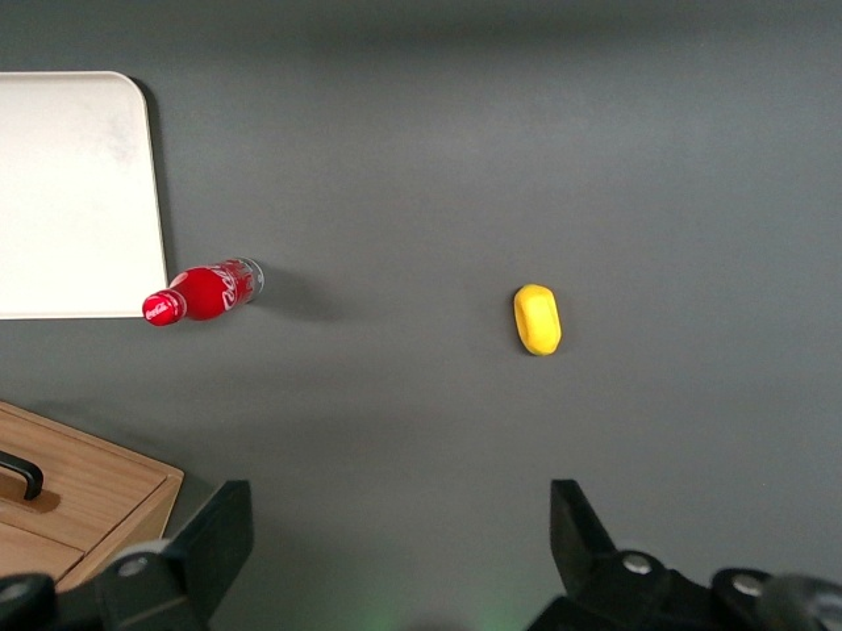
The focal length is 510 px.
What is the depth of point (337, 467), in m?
0.639
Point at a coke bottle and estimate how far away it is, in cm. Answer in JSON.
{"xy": [198, 293], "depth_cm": 45.1}
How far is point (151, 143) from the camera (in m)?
0.560
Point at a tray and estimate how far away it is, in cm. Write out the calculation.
Position in the image: (65, 199)
Opposite edges: (81, 73), (84, 317)
Span in the image = √((84 - 81)² + (317 - 73)²) = 244 px
Actual span ≈ 27.3 cm
Depth = focal length · actual span / span in the image = 510 · 27.3 / 244 = 57.1 cm
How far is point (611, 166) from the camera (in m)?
0.567
